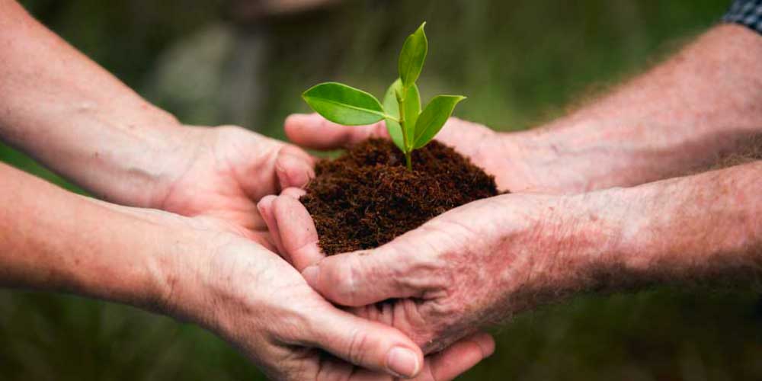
What's the depth of the green sprout in this frame? [inches] Round it. Leave out the unit. 19
What's the depth of the surface at (668, 113) in this frame? [inches] Round it. Leave out the unit. 22
What's the depth of the surface at (89, 94) in this frame? [inches] Round it. Leave out the unit. 20
What's the depth of the surface at (116, 139) in this frame? [inches] Round it. Leave out the unit. 20
